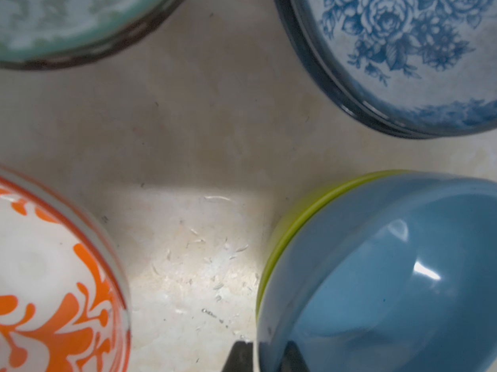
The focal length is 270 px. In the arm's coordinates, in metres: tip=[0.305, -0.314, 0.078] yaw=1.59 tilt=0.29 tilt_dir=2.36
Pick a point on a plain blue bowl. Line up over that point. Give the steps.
Plain blue bowl: at (402, 295)
Where the gripper would land: (255, 344)
Error right in the picture: about 0.082 m
Error up in the picture: about -0.010 m (measured in the arm's xy plane; from this camera angle, the point appears above the landing spot)
Picture right, in the arm's axes = (cos(yaw), sin(yaw)) = (cos(1.59), sin(1.59)) = (-0.019, 1.000)
Picture up, in the arm's axes = (-sin(yaw), cos(yaw)) = (-1.000, -0.019)
Move = error right * picture right + error up * picture up = 0.082 * (-0.019, 1.000) + (-0.010) * (-1.000, -0.019) = (0.008, 0.082) m
New position = tip + move = (0.305, -0.314) + (0.008, 0.082) = (0.313, -0.232) m
Length of the move = sqrt(0.008^2 + 0.082^2) = 0.082 m
Lined up before the move (within 0.02 m)? 0.082 >= 0.02, so no
